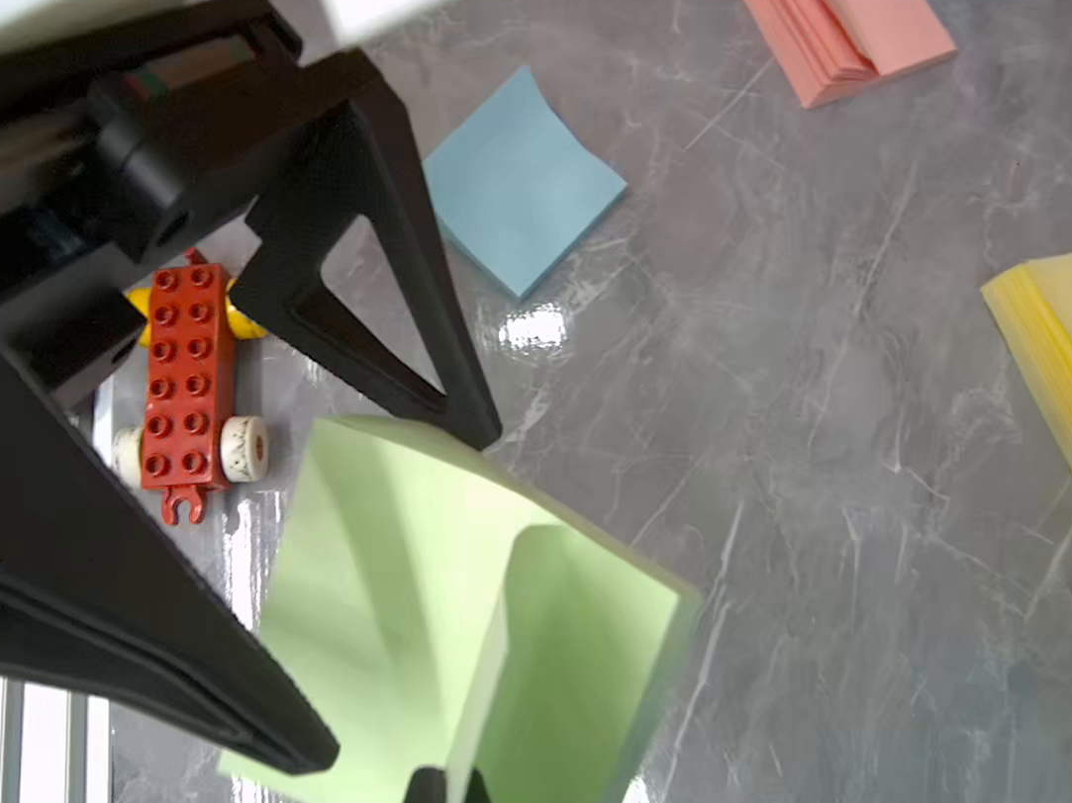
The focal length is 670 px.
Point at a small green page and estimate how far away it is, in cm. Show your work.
Location: (438, 620)
Endpoints: (274, 566), (629, 781)
Span in pixels = √((629 - 274)² + (781 - 566)²) = 415 px
Actual span ≈ 7.4 cm
Depth = focal length · actual span / span in pixels = 670 · 7.4 / 415 = 11.9 cm
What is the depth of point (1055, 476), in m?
0.28
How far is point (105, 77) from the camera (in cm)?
10.0
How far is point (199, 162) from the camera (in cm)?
10.5
